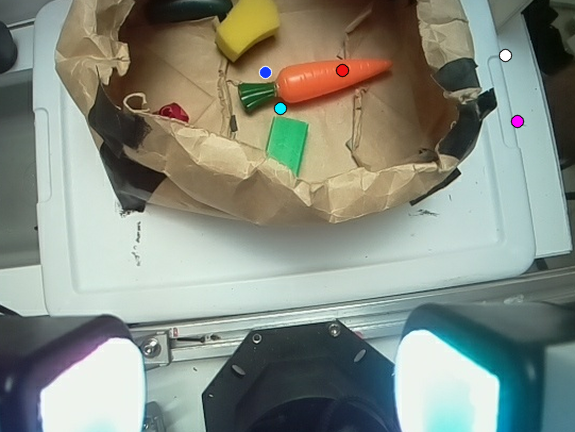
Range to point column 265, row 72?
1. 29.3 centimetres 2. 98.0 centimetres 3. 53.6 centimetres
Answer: 1.
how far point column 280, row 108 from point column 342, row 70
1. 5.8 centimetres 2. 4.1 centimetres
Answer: 1.
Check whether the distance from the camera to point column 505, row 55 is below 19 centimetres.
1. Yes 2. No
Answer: 2.
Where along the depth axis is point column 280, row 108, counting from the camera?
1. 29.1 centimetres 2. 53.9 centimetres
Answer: 1.
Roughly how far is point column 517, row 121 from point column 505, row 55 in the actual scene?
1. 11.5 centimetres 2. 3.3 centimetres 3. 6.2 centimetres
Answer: 3.
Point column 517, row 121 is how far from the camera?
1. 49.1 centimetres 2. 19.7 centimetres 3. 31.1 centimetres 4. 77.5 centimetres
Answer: 3.
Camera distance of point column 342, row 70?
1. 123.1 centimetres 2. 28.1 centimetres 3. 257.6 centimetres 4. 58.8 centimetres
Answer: 2.
